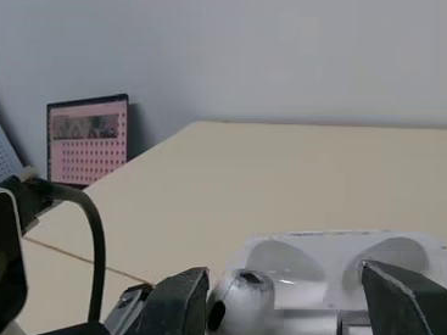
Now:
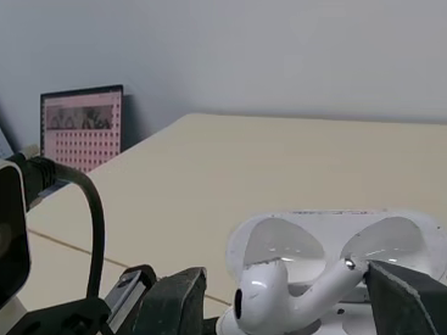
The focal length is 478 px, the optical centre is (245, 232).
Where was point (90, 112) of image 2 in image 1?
[96, 122]
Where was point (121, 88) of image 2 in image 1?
[126, 97]
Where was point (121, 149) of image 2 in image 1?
[127, 158]
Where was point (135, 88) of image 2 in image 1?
[140, 97]
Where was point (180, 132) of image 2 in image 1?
[185, 140]
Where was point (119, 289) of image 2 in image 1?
[120, 310]
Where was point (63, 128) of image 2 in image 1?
[70, 138]
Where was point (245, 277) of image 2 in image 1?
moved
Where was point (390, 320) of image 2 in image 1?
on the gripper
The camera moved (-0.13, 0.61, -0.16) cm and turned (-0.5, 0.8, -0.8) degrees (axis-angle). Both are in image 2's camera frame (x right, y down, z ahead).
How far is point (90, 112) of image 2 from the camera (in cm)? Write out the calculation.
In image 1: (96, 122)
Lens distortion: small
Corrected for the turn = (96, 122) rotated by (0.5, -0.8, 0.8) degrees = (90, 115)
Shift in y = 115 - 112 = 3 px, too small to triangulate
Depth by eye ≈ 101.8 cm
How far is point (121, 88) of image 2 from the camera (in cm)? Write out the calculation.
In image 1: (126, 97)
Lens distortion: small
Corrected for the turn = (126, 97) rotated by (0.5, -0.8, 0.8) degrees = (121, 90)
Shift in y = 90 - 88 = 2 px, too small to triangulate
Depth by eye ≈ 95.3 cm
